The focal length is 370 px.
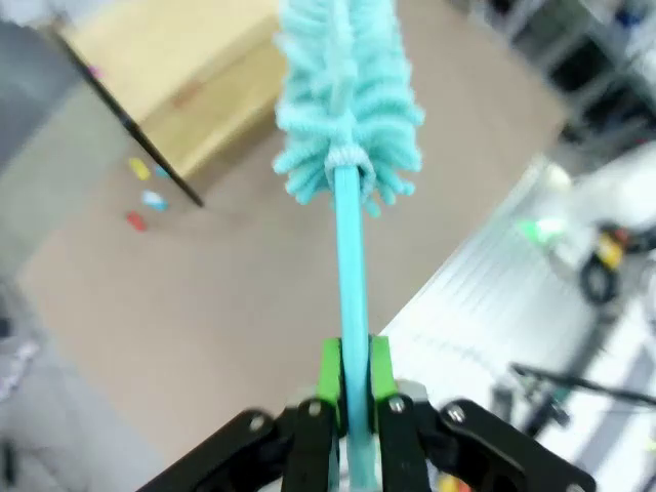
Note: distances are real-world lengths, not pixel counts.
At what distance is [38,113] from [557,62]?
9.345 feet

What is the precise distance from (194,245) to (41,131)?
1.669 meters

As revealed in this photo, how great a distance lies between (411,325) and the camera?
81.6 centimetres

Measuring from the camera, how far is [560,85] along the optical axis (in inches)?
64.16

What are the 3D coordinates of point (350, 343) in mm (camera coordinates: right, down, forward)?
(6, 32, 131)

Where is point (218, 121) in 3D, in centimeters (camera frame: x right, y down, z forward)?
(-16.6, -19.2, 50.4)

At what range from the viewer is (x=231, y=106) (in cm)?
50.9

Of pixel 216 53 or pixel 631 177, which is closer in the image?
pixel 216 53

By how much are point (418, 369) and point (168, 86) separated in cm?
74.2

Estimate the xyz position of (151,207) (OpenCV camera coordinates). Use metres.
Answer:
(-0.338, -0.084, 0.635)

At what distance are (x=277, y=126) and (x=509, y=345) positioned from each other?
0.741 metres

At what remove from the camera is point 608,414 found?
73.6cm

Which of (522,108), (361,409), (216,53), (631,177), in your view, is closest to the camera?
(361,409)

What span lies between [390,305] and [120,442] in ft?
4.949

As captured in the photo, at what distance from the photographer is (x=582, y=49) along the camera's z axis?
1525 millimetres

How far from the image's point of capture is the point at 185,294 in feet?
2.062

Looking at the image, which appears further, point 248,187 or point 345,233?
point 248,187

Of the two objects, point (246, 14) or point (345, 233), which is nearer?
point (345, 233)

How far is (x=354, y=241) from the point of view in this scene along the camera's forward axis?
13.5cm

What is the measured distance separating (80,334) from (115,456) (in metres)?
1.227

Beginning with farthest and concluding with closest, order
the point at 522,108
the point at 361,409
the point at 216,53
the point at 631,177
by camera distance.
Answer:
the point at 522,108
the point at 631,177
the point at 216,53
the point at 361,409

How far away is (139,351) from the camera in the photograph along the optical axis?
0.608 m

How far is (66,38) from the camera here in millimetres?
306
